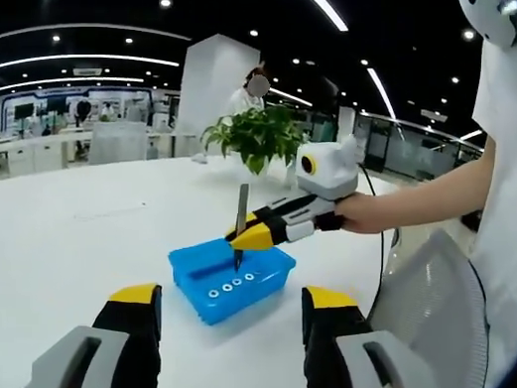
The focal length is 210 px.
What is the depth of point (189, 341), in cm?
20.2
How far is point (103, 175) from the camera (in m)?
0.76
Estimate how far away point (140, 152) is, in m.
1.47
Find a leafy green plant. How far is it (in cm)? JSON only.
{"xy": [263, 135], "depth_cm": 71.6}
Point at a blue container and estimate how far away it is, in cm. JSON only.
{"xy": [196, 277], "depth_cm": 31.7}
